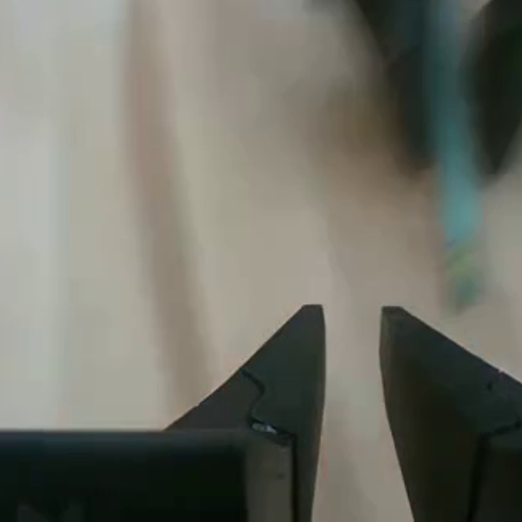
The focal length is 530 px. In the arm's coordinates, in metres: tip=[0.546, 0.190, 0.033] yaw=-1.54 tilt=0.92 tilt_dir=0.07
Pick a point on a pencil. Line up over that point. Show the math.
Pencil: pixel (455, 218)
Where the gripper would land: (349, 380)
Offset right in the picture ~ 0.037 m
Offset up in the picture ~ 0.053 m
Picture right, in the arm's axes = (cos(yaw), sin(yaw)) = (cos(-1.54), sin(-1.54)) = (0.031, -1.000)
Picture up, in the arm's axes = (-sin(yaw), cos(yaw)) = (1.000, 0.031)
Move = offset right * picture right + offset up * picture up = 0.037 * (0.031, -1.000) + 0.053 * (1.000, 0.031) = (0.054, -0.035) m
Goal = tip + move = (0.546, 0.190) + (0.054, -0.035) = (0.600, 0.155) m
Distance to move = sqrt(0.054**2 + (-0.035)**2) = 0.064 m
Lined up to begin with (within 0.02 m)? 0.064 >= 0.02, so no
